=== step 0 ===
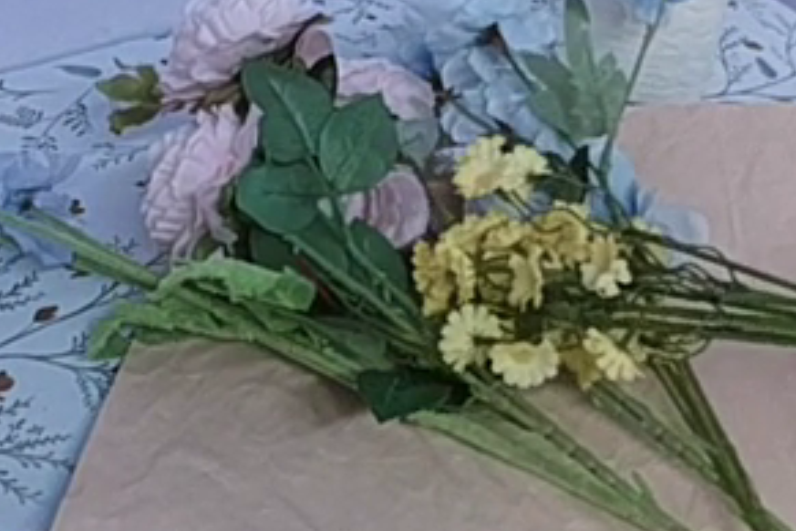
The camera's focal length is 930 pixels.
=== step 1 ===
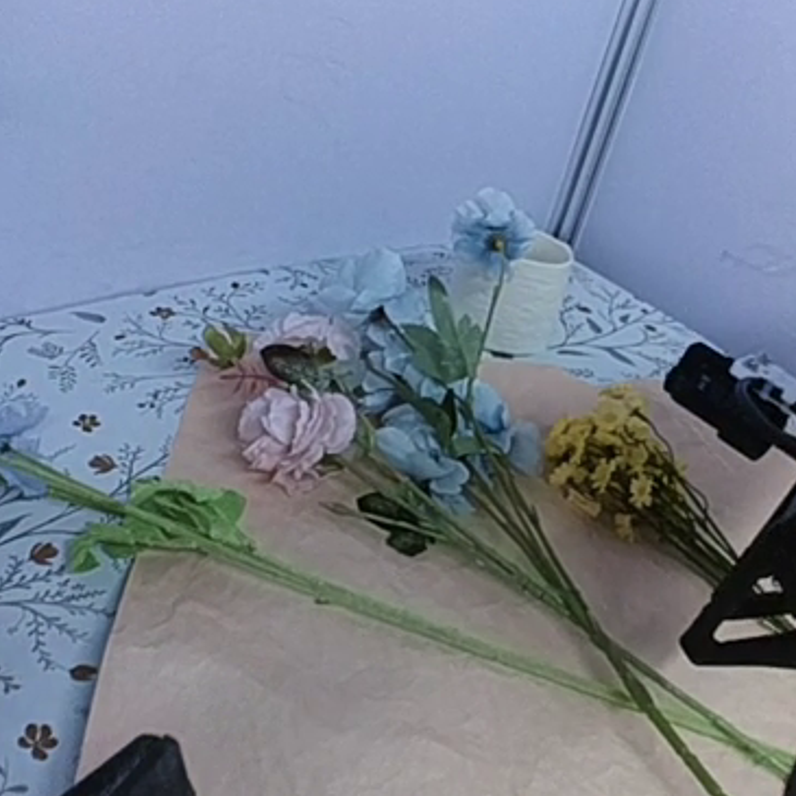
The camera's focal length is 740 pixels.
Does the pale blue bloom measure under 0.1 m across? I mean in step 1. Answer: Yes.
